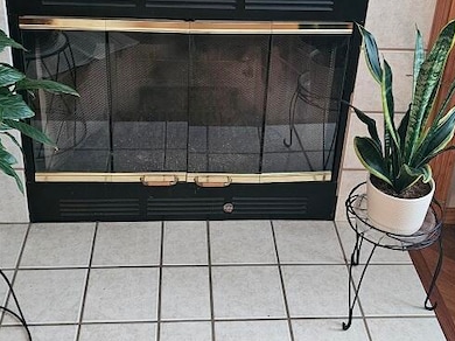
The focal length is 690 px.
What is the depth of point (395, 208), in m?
1.771
